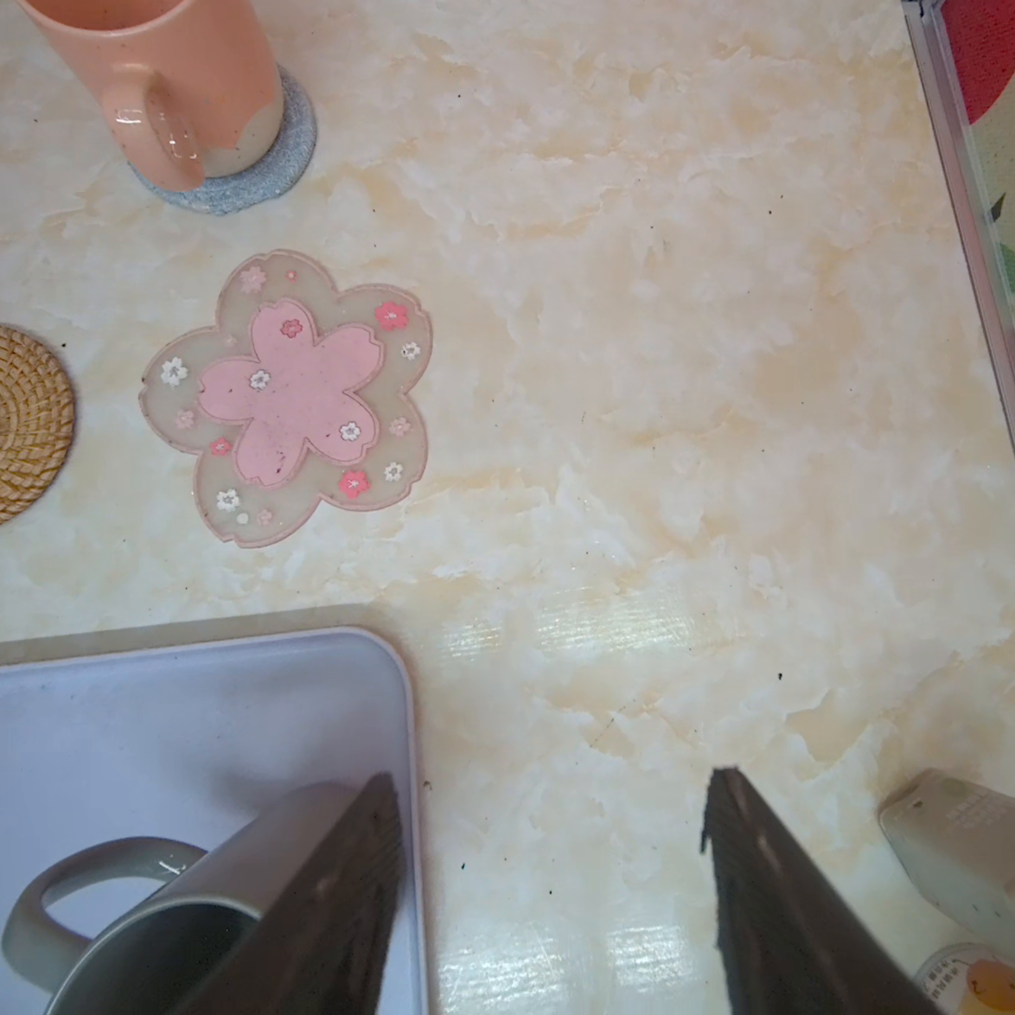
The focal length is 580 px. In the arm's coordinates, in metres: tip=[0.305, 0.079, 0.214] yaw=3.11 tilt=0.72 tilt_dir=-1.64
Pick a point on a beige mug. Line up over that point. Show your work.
Beige mug: at (161, 44)
Going straight down, the gripper lands at: (532, 689)
Gap right in the image ≈ -0.162 m
Gap up in the image ≈ 0.254 m
Image right, in the arm's axes = (cos(yaw), sin(yaw)) = (cos(3.11), sin(3.11)) = (-1.000, 0.032)
Image up, in the arm's axes = (-sin(yaw), cos(yaw)) = (-0.032, -1.000)
Move = gap right · image right + gap up · image up = -0.162 · (-1.000, 0.032) + 0.254 · (-0.032, -1.000) = (0.154, -0.259) m
New position = tip + move = (0.305, 0.079) + (0.154, -0.259) = (0.459, -0.180) m
Length of the move = √(0.154² + (-0.259)²) = 0.301 m
Lined up before the move (within 0.02 m)? 0.301 ≥ 0.02, so no
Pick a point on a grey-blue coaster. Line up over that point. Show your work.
Grey-blue coaster: at (271, 177)
Going straight down, the gripper lands at: (532, 689)
Gap right in the image ≈ -0.153 m
Gap up in the image ≈ 0.265 m
Image right, in the arm's axes = (cos(yaw), sin(yaw)) = (cos(3.11), sin(3.11)) = (-1.000, 0.032)
Image up, in the arm's axes = (-sin(yaw), cos(yaw)) = (-0.032, -1.000)
Move = gap right · image right + gap up · image up = -0.153 · (-1.000, 0.032) + 0.265 · (-0.032, -1.000) = (0.145, -0.270) m
New position = tip + move = (0.305, 0.079) + (0.145, -0.270) = (0.450, -0.191) m
Length of the move = √(0.145² + (-0.270)²) = 0.306 m
Lined up before the move (within 0.02 m)? 0.306 ≥ 0.02, so no
